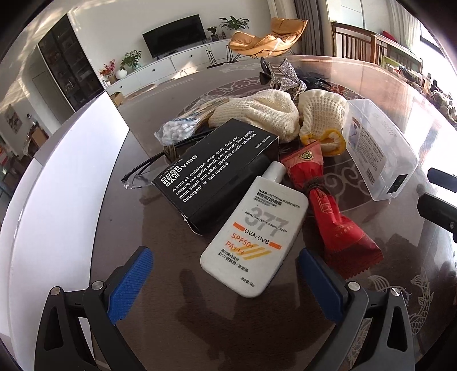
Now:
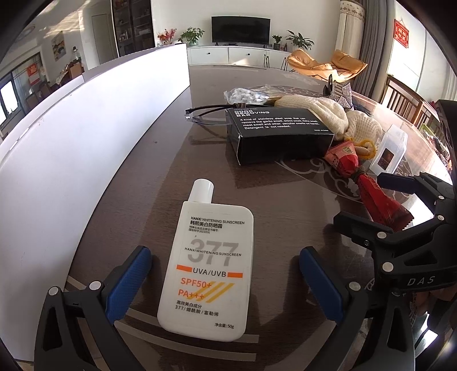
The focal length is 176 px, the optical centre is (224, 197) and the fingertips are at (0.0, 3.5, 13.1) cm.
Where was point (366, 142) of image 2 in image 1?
[330, 132]
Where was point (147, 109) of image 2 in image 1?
[96, 177]
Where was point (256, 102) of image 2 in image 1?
[186, 133]
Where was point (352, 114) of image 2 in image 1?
[305, 99]
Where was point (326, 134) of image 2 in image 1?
[270, 145]
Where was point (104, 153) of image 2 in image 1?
[73, 251]
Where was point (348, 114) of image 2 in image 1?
[298, 100]
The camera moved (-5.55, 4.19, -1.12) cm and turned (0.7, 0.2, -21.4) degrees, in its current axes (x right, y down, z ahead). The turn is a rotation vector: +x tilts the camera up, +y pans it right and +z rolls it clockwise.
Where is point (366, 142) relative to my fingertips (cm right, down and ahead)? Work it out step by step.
Match in image 1: (330, 132)
Lens distortion: too large to triangulate
Estimated depth ~ 15.1 cm
Right of the camera ~ 17.0 cm
Down from the camera ~ -6.6 cm
Offset = (right, down, depth) - fingertips = (17.0, -6.6, 15.1) - (0.0, 3.5, 13.1) = (17.0, -10.1, 2.0) cm
Between the fingers? no
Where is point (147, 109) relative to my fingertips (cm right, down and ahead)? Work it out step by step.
Match in image 1: (96, 177)
Lens distortion: too large to triangulate
Estimated depth ~ 18.7 cm
Right of the camera ~ -9.8 cm
Down from the camera ~ -11.2 cm
Offset = (right, down, depth) - fingertips = (-9.8, -11.2, 18.7) - (0.0, 3.5, 13.1) = (-9.8, -14.7, 5.6) cm
Between the fingers? no
